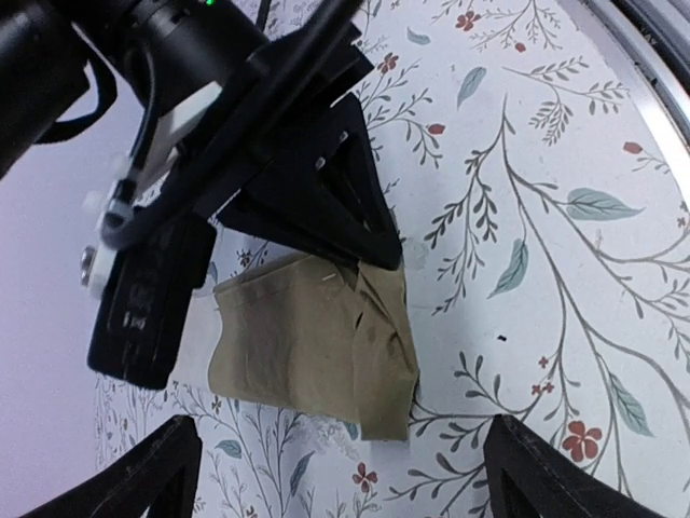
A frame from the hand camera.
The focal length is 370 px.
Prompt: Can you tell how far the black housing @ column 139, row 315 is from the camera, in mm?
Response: 85 millimetres.

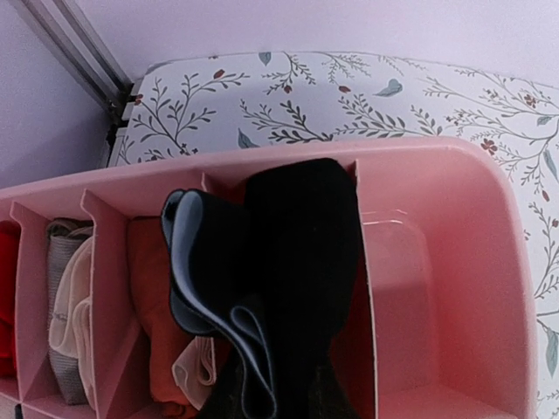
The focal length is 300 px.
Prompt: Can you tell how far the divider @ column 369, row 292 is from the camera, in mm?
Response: 106 millimetres.

